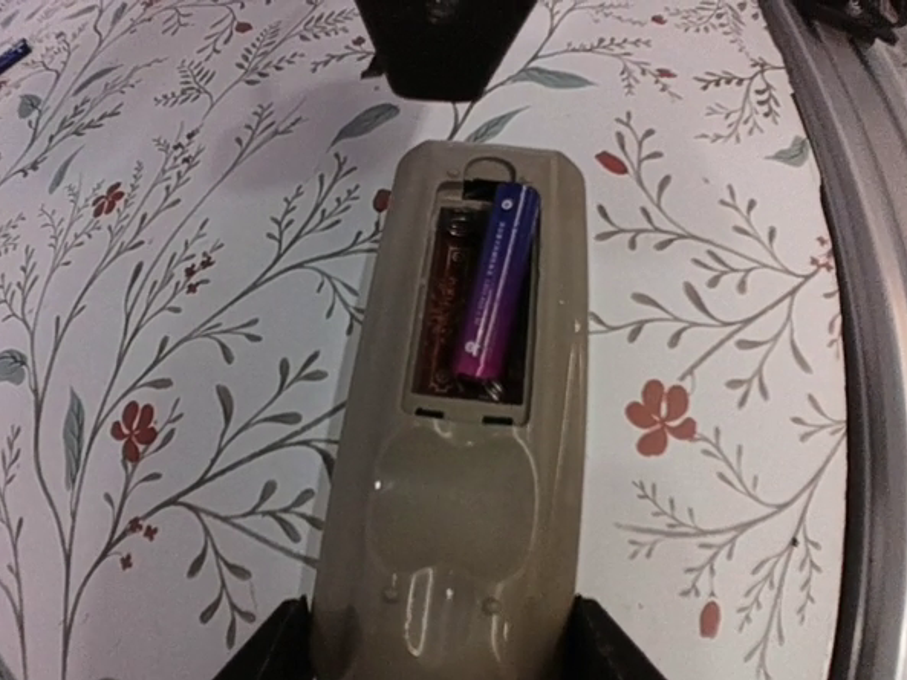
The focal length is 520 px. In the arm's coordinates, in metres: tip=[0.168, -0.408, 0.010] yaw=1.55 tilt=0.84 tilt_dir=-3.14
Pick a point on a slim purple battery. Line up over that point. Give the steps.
Slim purple battery: pixel (507, 251)
Where the gripper would land: (438, 623)
Offset right in the picture ~ 0.015 m
Offset up in the picture ~ 0.073 m
Picture right, in the arm's axes = (cos(yaw), sin(yaw)) = (cos(1.55), sin(1.55)) = (0.021, 1.000)
Picture up, in the arm's axes = (-sin(yaw), cos(yaw)) = (-1.000, 0.021)
Move = offset right * picture right + offset up * picture up = 0.015 * (0.021, 1.000) + 0.073 * (-1.000, 0.021) = (-0.073, 0.017) m
Target = tip + move = (0.168, -0.408) + (-0.073, 0.017) = (0.095, -0.391) m
Distance to move = sqrt((-0.073)**2 + 0.017**2) = 0.075 m
Lined up already (within 0.02 m)? 0.075 >= 0.02, so no
